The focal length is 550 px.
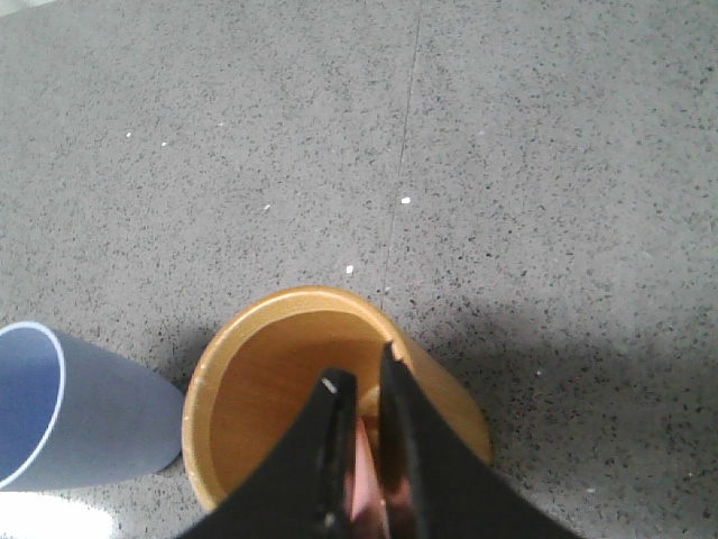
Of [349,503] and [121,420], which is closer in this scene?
[349,503]

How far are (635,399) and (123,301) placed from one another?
1.087 ft

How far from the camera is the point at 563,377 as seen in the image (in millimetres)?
269

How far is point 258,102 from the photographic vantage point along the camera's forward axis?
0.429 meters

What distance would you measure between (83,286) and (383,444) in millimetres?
394

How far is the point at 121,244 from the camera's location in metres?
0.426

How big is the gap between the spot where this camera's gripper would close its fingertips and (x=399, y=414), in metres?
0.026

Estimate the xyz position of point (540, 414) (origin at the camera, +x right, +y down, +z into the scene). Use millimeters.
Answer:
(88, 76, 266)

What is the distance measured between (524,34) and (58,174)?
0.400m

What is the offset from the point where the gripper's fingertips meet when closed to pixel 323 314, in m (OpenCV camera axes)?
(-0.014, -0.011, 0.081)

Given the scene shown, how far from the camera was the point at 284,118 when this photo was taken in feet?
1.352

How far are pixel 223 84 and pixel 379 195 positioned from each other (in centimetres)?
18.9

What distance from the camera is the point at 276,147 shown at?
40.3 centimetres

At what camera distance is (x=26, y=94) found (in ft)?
1.853

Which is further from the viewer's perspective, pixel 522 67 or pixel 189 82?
pixel 189 82

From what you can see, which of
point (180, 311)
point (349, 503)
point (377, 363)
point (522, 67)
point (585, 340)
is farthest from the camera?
point (180, 311)

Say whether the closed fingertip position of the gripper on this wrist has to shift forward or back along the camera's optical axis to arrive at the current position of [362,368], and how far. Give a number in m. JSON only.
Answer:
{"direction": "forward", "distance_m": 0.138}

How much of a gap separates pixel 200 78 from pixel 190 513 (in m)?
0.335

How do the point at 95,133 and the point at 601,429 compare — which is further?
the point at 95,133

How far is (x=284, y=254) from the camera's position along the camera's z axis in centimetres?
36.2

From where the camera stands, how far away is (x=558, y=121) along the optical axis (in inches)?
12.75

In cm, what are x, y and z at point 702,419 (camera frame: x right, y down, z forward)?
(15.0, 7.0, 24.1)

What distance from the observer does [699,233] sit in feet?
0.890

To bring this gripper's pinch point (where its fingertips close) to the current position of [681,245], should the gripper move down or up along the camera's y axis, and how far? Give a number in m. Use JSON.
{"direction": "up", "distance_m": 0.037}

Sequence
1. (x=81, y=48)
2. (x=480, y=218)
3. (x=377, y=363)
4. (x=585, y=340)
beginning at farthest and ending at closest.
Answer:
(x=81, y=48), (x=480, y=218), (x=585, y=340), (x=377, y=363)

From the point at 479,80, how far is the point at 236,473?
0.914 feet

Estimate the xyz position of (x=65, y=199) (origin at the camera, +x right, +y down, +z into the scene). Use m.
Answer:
(-0.247, -0.049, 0.474)
